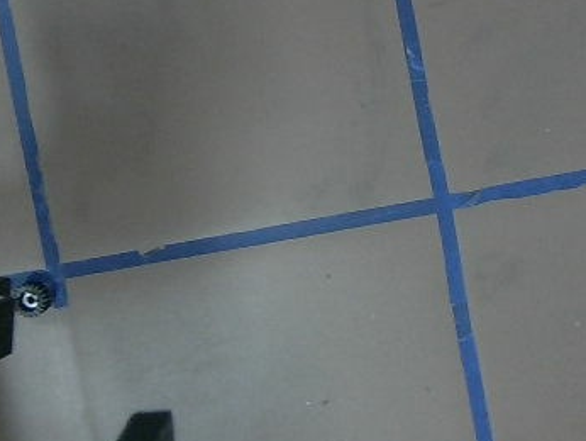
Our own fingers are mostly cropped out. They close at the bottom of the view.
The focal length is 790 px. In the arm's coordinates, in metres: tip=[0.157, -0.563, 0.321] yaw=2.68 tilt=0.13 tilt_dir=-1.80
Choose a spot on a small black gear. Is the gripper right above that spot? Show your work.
Small black gear: pixel (33, 297)
Going straight down, the gripper lands at: (388, 240)
Offset right in the image ≈ -0.221 m
Offset up in the image ≈ -0.032 m
Image right, in the arm's axes = (cos(yaw), sin(yaw)) = (cos(2.68), sin(2.68)) = (-0.895, 0.445)
Image up, in the arm's axes = (-sin(yaw), cos(yaw)) = (-0.445, -0.895)
Move = offset right × image right + offset up × image up = -0.221 × (-0.895, 0.445) + (-0.032) × (-0.445, -0.895) = (0.212, -0.070) m
New position = tip + move = (0.157, -0.563) + (0.212, -0.070) = (0.369, -0.633) m
Distance to move = √(0.212² + (-0.070)²) = 0.223 m
Lined up (within 0.02 m)? 0.223 ≥ 0.02, so no
